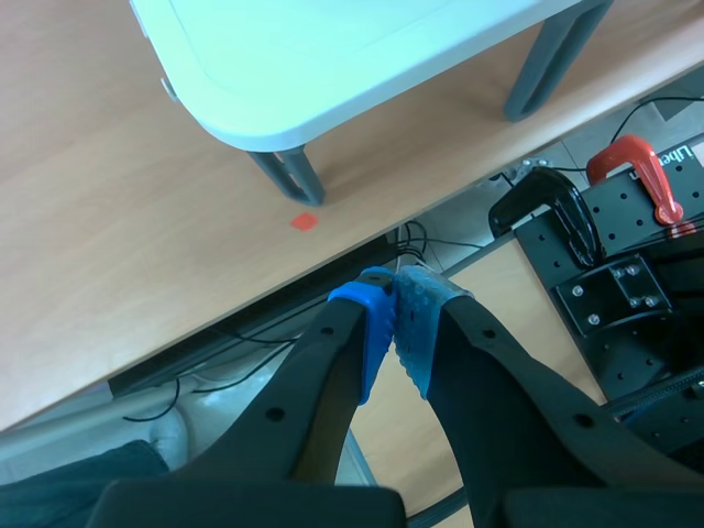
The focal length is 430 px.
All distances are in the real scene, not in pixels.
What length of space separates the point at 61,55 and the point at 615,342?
27.60 inches

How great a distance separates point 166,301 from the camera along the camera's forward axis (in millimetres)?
480

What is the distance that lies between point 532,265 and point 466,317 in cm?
36.4

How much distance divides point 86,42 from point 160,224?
0.253m

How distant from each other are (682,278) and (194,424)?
1181 millimetres

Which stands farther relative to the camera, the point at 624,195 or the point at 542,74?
the point at 624,195

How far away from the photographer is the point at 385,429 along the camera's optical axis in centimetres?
43.2

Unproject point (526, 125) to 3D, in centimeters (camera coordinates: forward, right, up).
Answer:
(46.1, 18.2, 15.7)

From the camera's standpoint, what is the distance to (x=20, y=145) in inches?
20.15

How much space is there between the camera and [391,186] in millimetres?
468

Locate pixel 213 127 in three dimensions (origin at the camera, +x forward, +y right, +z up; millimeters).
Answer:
(251, -83, 85)

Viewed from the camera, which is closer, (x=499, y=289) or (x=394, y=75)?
(x=394, y=75)

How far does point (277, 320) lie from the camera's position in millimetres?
646

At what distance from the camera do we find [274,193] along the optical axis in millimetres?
479

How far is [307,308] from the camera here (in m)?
0.653

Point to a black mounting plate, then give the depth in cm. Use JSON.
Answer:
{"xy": [616, 230], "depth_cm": 42.1}

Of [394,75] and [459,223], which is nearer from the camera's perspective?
[394,75]

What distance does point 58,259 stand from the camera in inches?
19.45
